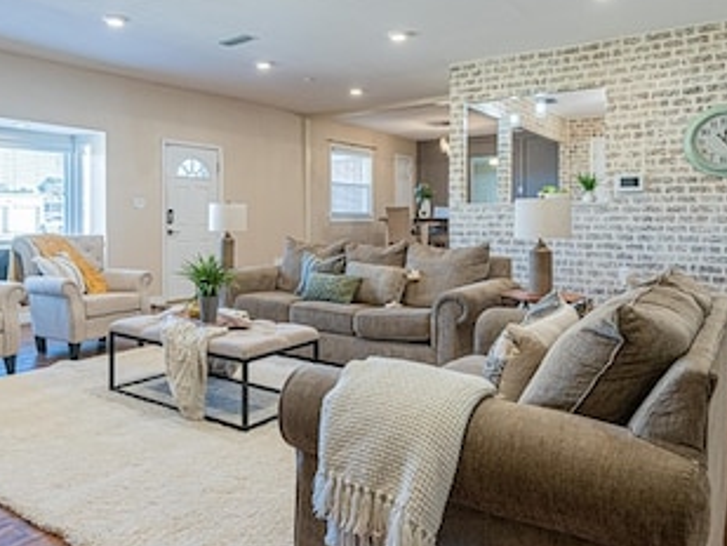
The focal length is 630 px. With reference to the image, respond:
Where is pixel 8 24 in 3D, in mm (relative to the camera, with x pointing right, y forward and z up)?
(-2820, 4627, 1968)

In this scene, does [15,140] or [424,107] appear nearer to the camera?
[15,140]

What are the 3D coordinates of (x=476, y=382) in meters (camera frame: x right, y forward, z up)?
(0.27, 1.63, -0.27)

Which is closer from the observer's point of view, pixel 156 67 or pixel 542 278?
pixel 542 278

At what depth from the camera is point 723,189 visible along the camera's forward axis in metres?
5.25

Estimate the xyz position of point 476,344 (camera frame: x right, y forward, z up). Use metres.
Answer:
(0.62, 3.68, -0.39)

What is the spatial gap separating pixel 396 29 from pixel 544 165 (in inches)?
104

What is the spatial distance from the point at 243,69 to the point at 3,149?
2.62 meters

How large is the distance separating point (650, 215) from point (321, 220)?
5.00 meters

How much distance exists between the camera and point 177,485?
8.15 feet

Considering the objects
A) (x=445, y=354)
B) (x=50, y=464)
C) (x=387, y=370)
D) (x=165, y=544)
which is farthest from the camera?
(x=445, y=354)

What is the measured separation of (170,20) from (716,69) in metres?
4.33

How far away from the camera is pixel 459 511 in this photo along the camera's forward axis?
1.58 m

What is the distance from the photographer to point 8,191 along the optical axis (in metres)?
6.23

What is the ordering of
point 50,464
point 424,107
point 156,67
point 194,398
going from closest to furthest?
point 50,464
point 194,398
point 156,67
point 424,107

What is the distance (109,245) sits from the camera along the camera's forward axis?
21.3 ft

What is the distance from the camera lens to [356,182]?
10439 millimetres

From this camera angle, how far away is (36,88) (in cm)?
565

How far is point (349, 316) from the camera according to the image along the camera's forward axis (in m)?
4.39

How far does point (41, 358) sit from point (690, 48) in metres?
5.67

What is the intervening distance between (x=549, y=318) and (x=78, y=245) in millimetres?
4327

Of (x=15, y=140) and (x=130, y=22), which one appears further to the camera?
(x=15, y=140)

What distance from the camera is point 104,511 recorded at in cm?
227
